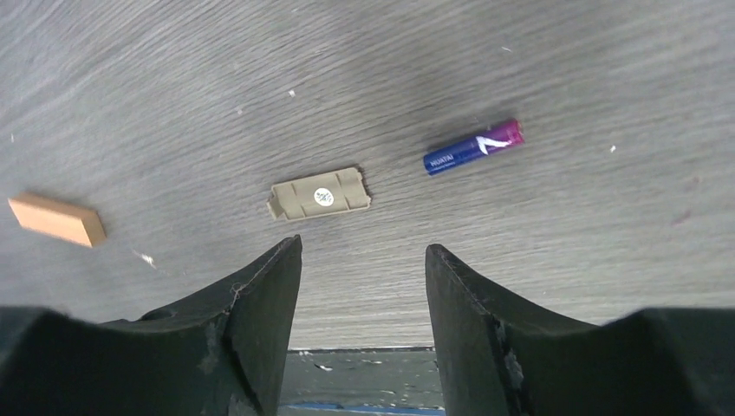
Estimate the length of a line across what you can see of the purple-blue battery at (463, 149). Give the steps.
True size ≈ 4.3 cm
Edge pixels: (423, 164), (521, 129)
Apparent size = √((521 − 423)² + (164 − 129)²) = 104 px
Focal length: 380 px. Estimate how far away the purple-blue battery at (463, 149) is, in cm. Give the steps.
Distance from the camera = focal length × true size / apparent size = 380 × 4.3 / 104 = 15.7 cm
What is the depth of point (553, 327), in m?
0.067
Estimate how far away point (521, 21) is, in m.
0.141
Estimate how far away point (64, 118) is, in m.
0.245
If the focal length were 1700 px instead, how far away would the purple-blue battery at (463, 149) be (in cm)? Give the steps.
Distance from the camera = focal length × true size / apparent size = 1700 × 4.3 / 104 = 70.3 cm
